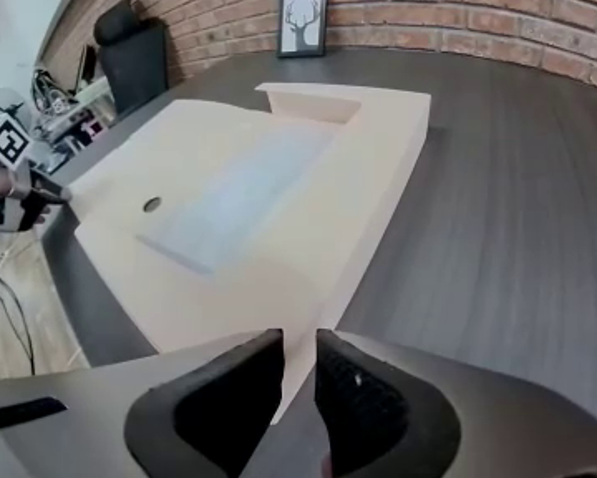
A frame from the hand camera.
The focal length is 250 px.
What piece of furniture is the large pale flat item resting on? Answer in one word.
Table
Using depth, how far is the spot @ (251, 188) from the point at (267, 438)? (Unit: inches) Roughly is fine. Leave out the unit.
9
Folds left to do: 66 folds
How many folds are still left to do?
66 folds
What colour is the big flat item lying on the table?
It is a pale cream colour.
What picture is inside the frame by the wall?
A deer head with antlers
Camera distance of the spot @ (251, 188)? (Unit: inches) Roughly is fine. Leave out the unit.
10
